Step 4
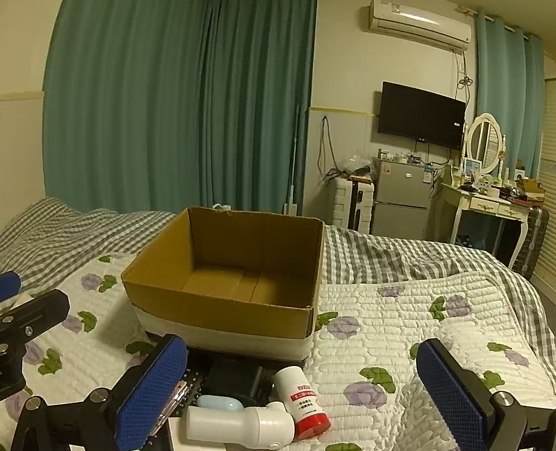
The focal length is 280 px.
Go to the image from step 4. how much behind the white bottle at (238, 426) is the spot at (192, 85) About 1.80 m
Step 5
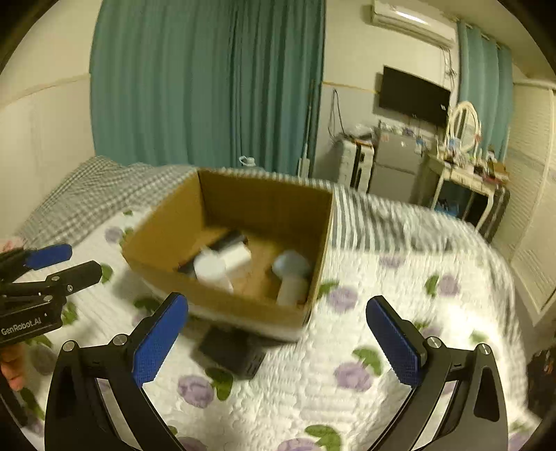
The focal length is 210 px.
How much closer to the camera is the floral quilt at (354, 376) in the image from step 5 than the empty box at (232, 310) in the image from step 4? 0.06 m
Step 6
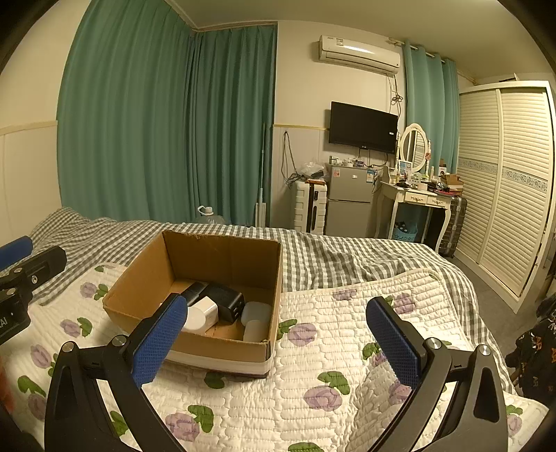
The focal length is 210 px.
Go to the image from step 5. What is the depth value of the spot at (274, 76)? About 1.72 m
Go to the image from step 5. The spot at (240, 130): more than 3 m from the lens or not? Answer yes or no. No
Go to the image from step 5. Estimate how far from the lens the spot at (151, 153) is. About 1.14 m
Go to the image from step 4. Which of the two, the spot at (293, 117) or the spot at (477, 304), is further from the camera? The spot at (293, 117)
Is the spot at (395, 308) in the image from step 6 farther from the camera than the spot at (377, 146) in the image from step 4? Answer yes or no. No
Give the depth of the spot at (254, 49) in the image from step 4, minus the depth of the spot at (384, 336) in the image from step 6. 1.94 m
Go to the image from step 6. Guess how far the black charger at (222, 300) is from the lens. About 0.31 m
